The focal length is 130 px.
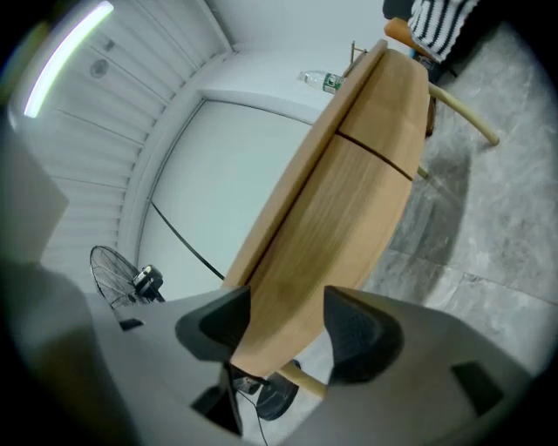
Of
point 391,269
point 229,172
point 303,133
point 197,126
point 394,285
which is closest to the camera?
point 394,285

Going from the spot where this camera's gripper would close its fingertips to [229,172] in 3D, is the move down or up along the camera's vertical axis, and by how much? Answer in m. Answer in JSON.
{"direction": "up", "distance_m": 0.572}

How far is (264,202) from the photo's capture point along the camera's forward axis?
3.870 feet

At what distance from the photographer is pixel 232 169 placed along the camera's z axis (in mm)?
1253

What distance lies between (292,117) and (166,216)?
6.397ft

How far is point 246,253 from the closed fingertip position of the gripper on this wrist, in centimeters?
3.7

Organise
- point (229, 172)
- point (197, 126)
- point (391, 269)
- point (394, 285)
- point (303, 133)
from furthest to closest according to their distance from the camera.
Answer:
point (197, 126), point (229, 172), point (303, 133), point (391, 269), point (394, 285)

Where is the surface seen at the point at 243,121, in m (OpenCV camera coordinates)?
(-0.445, -1.150, 1.258)

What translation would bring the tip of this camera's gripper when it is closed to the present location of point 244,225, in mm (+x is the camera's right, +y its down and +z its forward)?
(-352, -26, 1105)

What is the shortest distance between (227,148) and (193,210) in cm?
79.8

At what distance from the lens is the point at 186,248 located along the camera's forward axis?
1.343 metres

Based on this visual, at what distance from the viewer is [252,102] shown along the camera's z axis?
3.854 ft

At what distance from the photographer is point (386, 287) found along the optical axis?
43.8 cm

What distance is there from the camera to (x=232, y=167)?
1.255 meters

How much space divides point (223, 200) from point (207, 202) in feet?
0.682

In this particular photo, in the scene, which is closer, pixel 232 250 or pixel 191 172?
pixel 232 250

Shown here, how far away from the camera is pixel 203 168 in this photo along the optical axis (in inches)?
52.30

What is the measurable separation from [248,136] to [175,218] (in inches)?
51.71

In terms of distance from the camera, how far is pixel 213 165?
1.303 meters

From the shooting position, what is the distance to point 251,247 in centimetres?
11.6

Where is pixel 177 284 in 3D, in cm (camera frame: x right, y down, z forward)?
(-139.5, 82.4, 138.0)

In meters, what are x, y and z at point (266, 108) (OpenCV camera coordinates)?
(-0.182, -1.261, 1.187)

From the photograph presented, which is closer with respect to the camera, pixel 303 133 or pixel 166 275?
pixel 303 133

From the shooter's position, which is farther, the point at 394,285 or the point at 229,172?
the point at 229,172

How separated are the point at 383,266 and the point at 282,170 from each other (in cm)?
104.7

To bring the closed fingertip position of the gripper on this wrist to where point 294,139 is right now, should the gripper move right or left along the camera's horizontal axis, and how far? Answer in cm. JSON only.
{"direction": "right", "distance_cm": 11.7}

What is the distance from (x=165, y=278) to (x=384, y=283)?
2396mm
